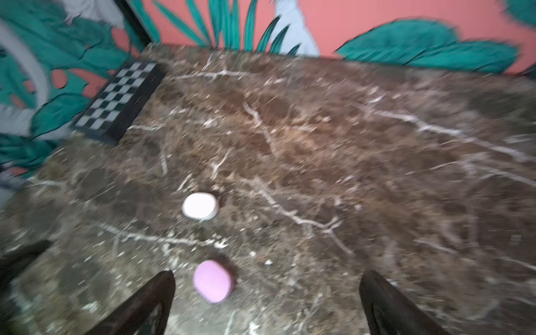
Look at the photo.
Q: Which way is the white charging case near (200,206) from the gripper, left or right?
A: Left.
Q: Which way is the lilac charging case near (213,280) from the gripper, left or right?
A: Left.
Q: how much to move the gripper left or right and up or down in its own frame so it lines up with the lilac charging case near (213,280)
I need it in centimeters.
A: Left by 7.5 cm / down by 16.7 cm.
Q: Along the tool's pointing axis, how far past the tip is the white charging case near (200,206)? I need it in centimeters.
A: Around 20.6 cm.
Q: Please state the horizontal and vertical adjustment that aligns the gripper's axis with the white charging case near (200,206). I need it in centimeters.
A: Left by 11.1 cm / down by 10.6 cm.
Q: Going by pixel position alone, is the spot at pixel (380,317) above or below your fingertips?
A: Below.
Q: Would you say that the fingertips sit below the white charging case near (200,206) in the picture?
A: Yes.
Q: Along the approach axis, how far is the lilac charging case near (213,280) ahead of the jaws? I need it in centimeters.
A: Around 11.9 cm.
